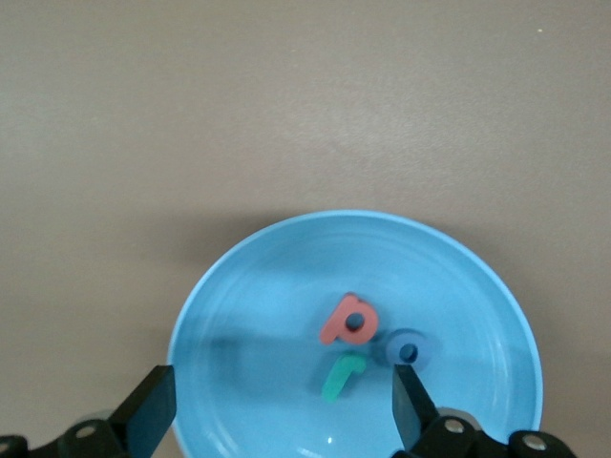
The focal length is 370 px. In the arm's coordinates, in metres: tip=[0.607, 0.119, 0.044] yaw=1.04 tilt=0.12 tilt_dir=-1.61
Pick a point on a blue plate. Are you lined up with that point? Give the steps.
Blue plate: at (253, 364)
Where the gripper would land: (298, 331)
Gap right in the picture ≈ -0.026 m
Gap up in the picture ≈ -0.020 m
Picture right, in the arm's axes = (cos(yaw), sin(yaw)) = (cos(1.04), sin(1.04)) = (0.506, 0.862)
Picture up, in the arm's axes = (-sin(yaw), cos(yaw)) = (-0.862, 0.506)
Move = gap right · picture right + gap up · picture up = -0.026 · (0.506, 0.862) + (-0.020) · (-0.862, 0.506) = (0.004, -0.033) m
Goal = tip + move = (0.607, 0.119) + (0.004, -0.033) = (0.611, 0.086) m
Length of the move = √(0.004² + (-0.033)²) = 0.033 m
Lined up (within 0.02 m)? 0.033 ≥ 0.02, so no
